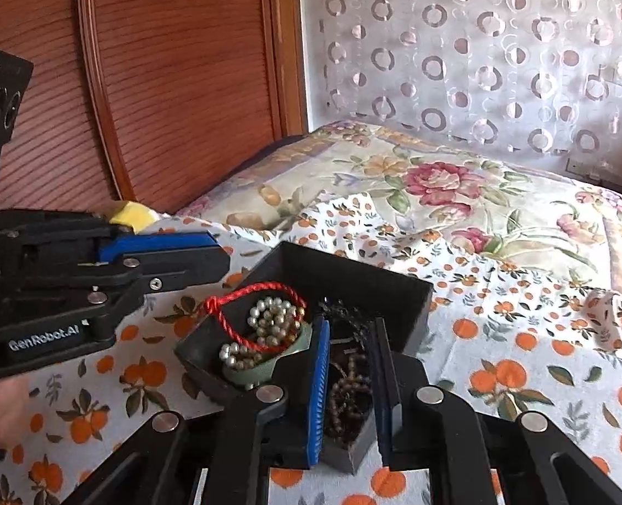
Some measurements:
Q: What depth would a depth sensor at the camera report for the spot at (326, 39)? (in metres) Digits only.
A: 1.892
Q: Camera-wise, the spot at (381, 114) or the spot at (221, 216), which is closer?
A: spot at (221, 216)
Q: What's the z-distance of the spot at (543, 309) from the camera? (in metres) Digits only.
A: 0.546
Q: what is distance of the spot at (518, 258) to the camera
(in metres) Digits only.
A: 0.681
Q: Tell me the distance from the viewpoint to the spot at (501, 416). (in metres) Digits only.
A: 0.182
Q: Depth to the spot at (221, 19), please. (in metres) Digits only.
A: 0.904
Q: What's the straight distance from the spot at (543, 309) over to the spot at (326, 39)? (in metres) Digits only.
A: 2.049
